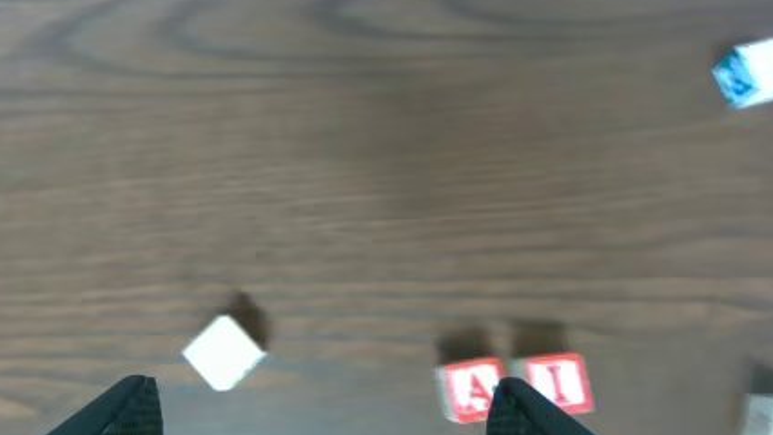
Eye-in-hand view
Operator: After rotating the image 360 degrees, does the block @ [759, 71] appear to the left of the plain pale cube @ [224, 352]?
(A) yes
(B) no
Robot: B
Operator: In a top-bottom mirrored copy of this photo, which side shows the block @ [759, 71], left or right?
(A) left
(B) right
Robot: B
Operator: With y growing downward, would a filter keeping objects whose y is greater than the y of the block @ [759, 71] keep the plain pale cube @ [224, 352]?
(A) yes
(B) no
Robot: A
